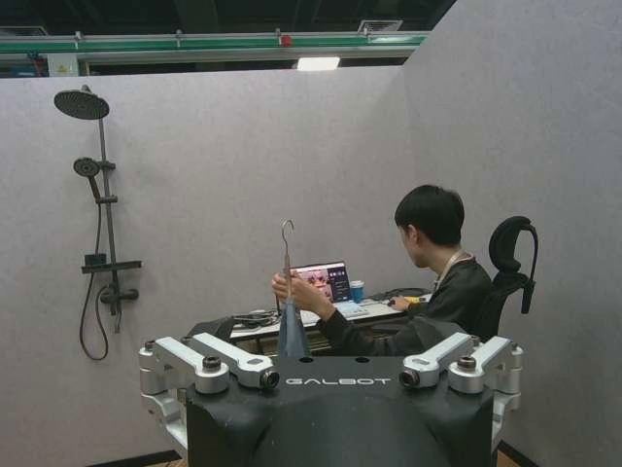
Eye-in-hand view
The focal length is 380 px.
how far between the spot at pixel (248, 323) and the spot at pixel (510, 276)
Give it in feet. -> Roughly 4.0ft.
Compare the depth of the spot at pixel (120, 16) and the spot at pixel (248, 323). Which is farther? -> The spot at pixel (120, 16).
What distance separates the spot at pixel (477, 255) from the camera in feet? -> Roughly 6.0ft.
